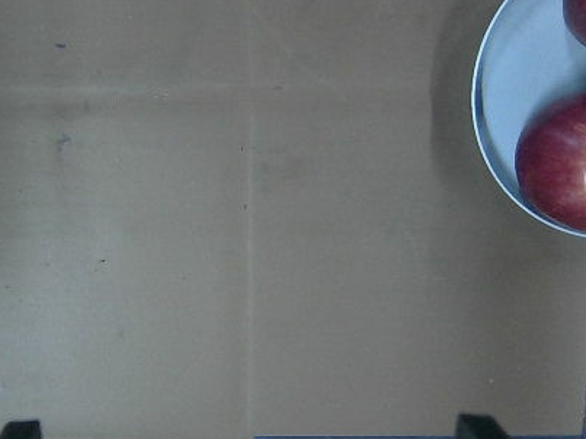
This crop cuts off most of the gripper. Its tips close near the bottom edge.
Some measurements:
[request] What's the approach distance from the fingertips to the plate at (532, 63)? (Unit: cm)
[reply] 27.1
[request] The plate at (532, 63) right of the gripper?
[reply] yes
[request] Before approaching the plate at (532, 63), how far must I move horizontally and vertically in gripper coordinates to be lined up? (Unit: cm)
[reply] 19.4 right, 11.1 up
